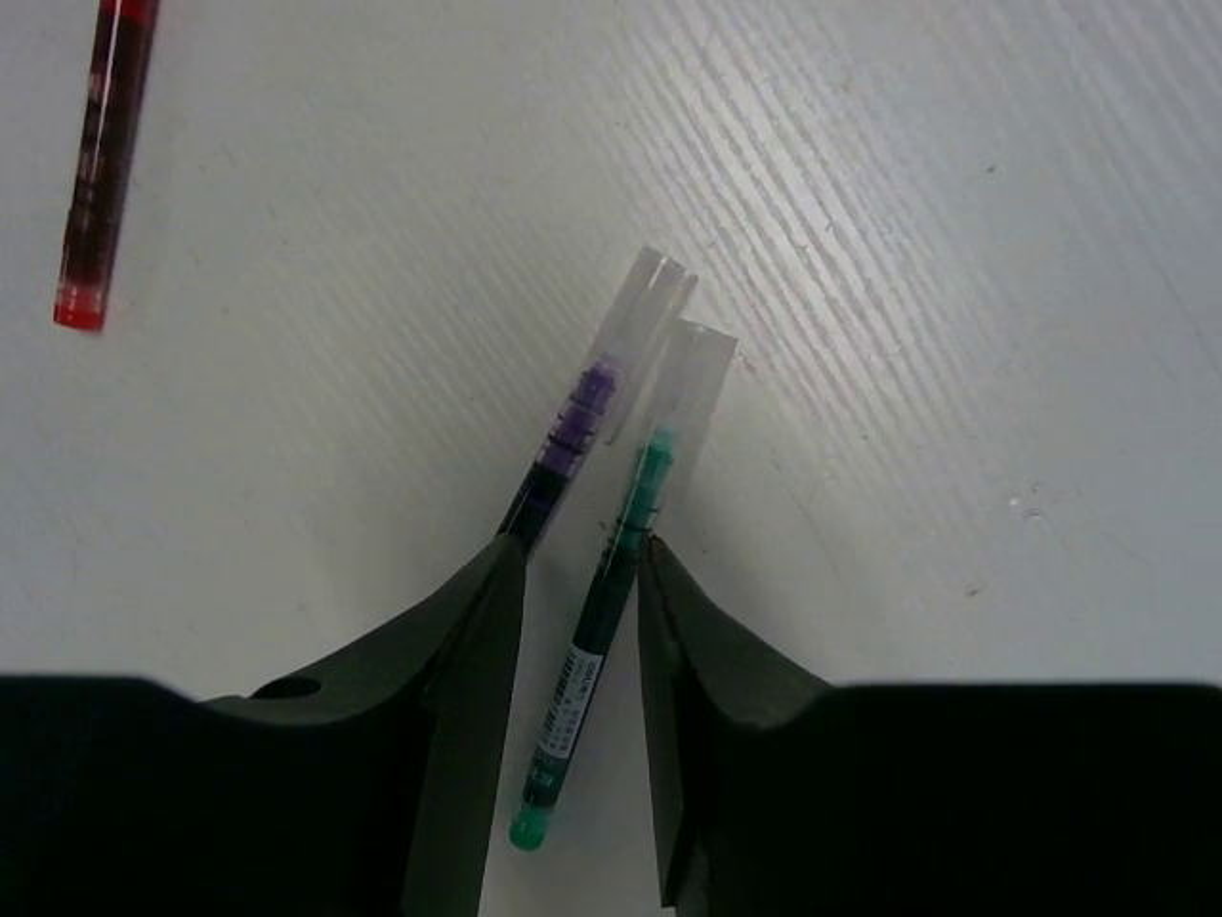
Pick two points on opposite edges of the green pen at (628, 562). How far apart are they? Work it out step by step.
True span: about 14.2 cm
Edges: (534, 848), (707, 328)
Span in pixels = sqrt((707 - 534)^2 + (848 - 328)^2) = 548 px
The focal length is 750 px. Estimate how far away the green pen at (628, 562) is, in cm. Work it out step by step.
Depth = focal length * true span / span in pixels = 750 * 14.2 / 548 = 19.4 cm
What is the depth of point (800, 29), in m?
0.164
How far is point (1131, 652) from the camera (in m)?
0.177
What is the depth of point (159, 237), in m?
0.188
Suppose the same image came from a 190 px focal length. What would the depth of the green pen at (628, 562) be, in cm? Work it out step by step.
Depth = focal length * true span / span in pixels = 190 * 14.2 / 548 = 4.9 cm
